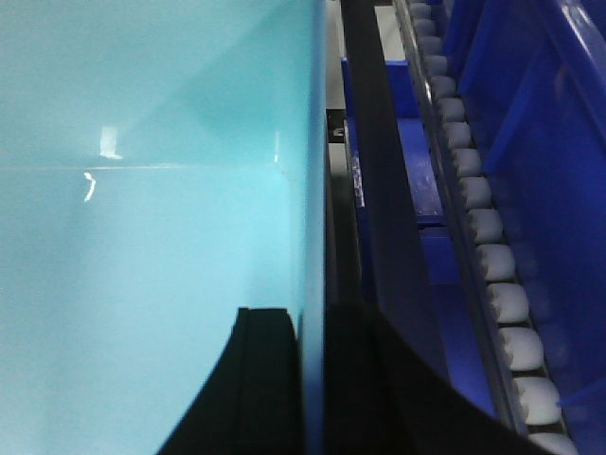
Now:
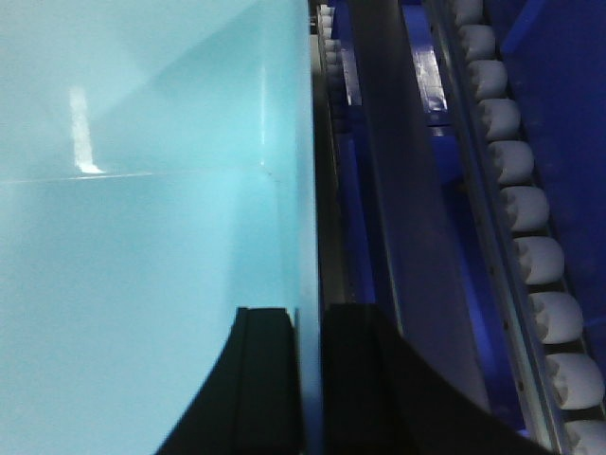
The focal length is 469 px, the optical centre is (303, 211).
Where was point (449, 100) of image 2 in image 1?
[444, 208]
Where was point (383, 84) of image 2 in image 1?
[382, 197]
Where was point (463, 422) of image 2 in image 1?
on the gripper
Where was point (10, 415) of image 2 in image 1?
out of view
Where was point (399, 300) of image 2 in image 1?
hidden
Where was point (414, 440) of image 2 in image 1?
on the gripper
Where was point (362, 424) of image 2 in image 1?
on the gripper
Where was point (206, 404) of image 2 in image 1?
on the gripper
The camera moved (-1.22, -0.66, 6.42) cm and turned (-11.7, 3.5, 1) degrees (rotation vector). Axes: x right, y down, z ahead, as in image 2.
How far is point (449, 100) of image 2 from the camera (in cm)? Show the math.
Match in image 1: (444, 208)
Lens distortion: small
With the camera's turn undone = (444, 208) rotated by (11.7, -3.5, -1) degrees = (415, 109)
Disparity in x = 415 − 449 = -34 px
Pixels from centre = 415 − 303 = 112 px
Depth = (focal length × move right − pixels from centre × move ahead) / disparity = (469 × (-1.22) − 112 × 6.42) / (-34) = (-572.18 − 719.04) / (-34) = -1291.22 / (-34) = 38.0 cm
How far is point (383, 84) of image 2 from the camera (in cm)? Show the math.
Match in image 1: (382, 197)
Lens distortion: small
With the camera's turn undone = (382, 197) rotated by (11.7, -3.5, -1) degrees = (353, 99)
Disparity in x = 353 − 383 = -30 px
Pixels from centre = 353 − 303 = 50 px
Depth = (focal length × move right − pixels from centre × move ahead) / disparity = (469 × (-1.22) − 50 × 6.42) / (-30) = (-572.18 − 321) / (-30) = -893.18 / (-30) = 29.8 cm
